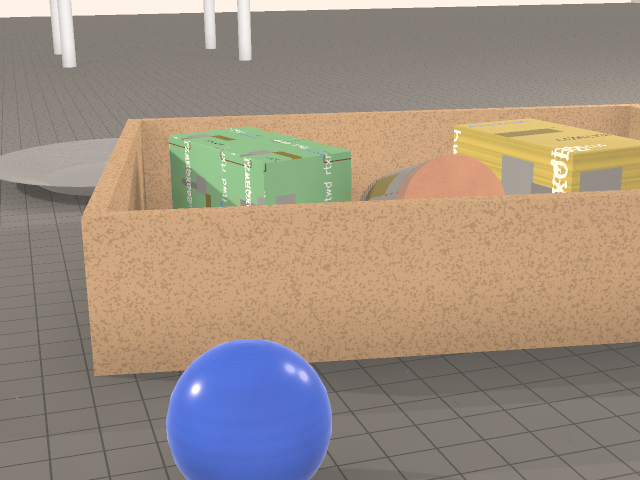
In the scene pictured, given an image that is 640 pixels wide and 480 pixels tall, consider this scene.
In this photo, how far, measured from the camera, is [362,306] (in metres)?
0.434

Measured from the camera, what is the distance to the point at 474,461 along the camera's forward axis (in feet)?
1.140

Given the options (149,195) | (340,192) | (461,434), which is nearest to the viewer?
(461,434)

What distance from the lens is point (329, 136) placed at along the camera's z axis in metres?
0.705

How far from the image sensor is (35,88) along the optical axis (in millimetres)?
1568

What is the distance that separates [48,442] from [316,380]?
0.123m

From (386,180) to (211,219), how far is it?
150 millimetres

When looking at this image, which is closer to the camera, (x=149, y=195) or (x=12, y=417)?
(x=12, y=417)

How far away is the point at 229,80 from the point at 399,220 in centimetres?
127.4

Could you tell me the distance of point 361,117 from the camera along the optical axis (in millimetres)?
705

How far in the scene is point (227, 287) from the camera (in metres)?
0.423

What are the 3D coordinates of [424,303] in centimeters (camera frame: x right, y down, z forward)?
(4.9, 3.0, 43.8)

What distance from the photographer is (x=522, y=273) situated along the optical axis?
440 millimetres

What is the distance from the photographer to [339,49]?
2328 mm

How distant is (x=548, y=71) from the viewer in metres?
1.738

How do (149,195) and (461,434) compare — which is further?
(149,195)

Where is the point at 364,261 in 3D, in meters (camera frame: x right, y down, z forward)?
(0.021, 0.010, 0.428)

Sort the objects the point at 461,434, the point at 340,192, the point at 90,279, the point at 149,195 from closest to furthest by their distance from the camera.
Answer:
the point at 461,434 < the point at 90,279 < the point at 340,192 < the point at 149,195

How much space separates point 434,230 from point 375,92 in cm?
105.3

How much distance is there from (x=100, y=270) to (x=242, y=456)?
153 millimetres

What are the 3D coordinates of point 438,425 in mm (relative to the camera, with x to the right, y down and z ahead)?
(48, 75, 375)

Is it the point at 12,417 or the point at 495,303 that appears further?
the point at 495,303

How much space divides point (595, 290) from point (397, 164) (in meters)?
0.292
